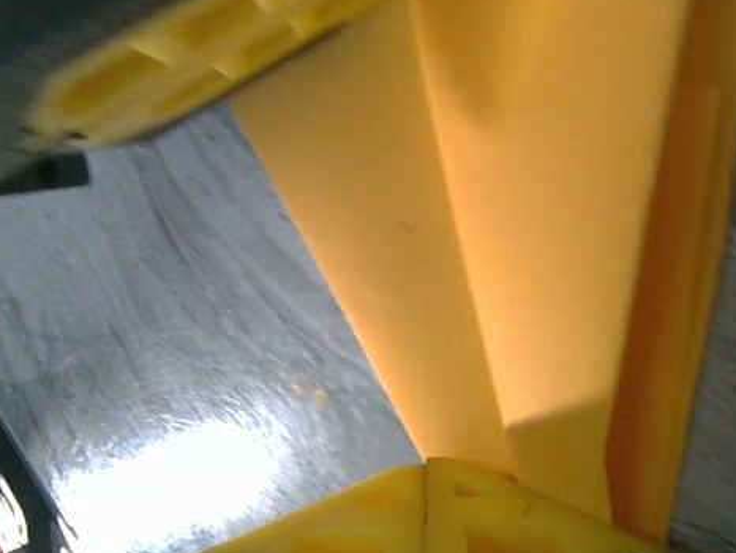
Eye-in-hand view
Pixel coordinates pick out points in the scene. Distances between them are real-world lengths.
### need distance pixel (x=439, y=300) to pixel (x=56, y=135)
roughly 0.050 m

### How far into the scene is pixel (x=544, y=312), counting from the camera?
roughly 0.072 m

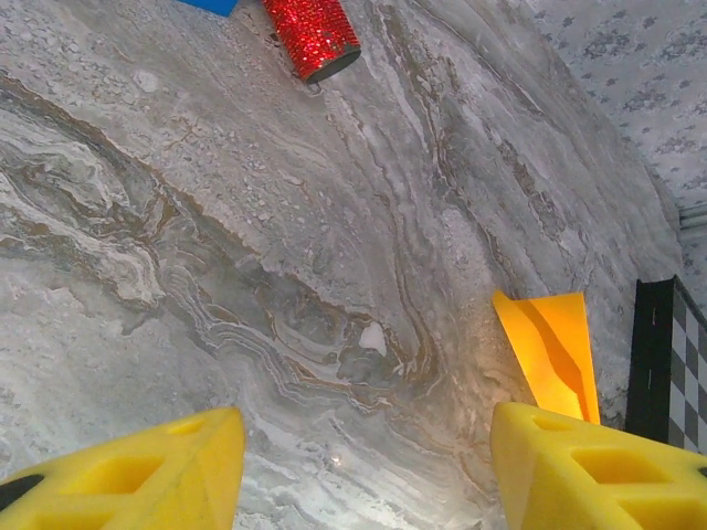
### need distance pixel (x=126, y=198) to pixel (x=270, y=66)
roughly 0.115 m

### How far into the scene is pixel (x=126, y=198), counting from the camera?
roughly 0.188 m

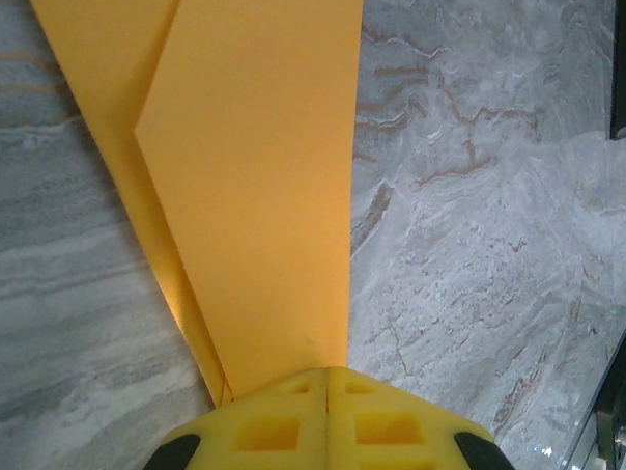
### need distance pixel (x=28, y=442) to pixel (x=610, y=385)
roughly 0.331 m

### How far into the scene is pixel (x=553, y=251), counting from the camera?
roughly 0.187 m

